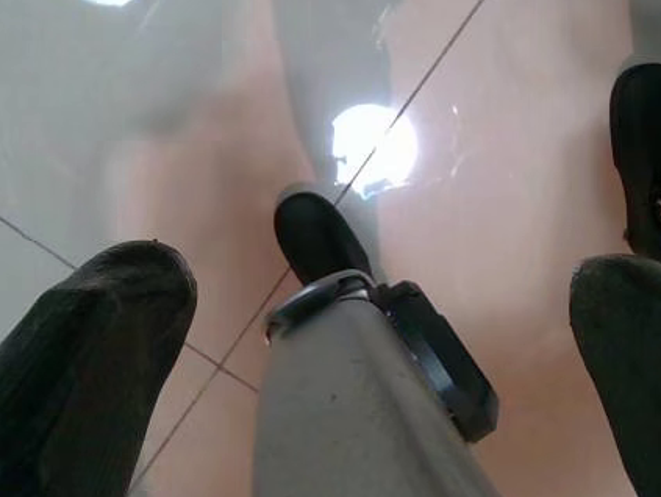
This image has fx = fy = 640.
Tell me how far into the scene the surface at 61,10 sits, measured from the camera. In millimetres, please. Roughly is fine.
The depth is 595 mm.
How far from the camera would you say the surface at 586,246 is? In millimetres, please. Roughly is fine.
The surface at 586,246 sits about 652 mm away.
Tell me: the surface at 57,385 or the surface at 425,132, which is nearer the camera?
The surface at 57,385, I think.
How far from the camera would you say the surface at 219,143 is? In millimetres, please. Roughly is fine.
Depth: 625 mm.
How far off is the surface at 235,67 from whoever took this picture? In millimetres, please. Roughly is fine.
Estimated at 610 mm.
Estimate depth: the surface at 438,230. In millimetres, please. Roughly is fine.
Approximately 650 mm.
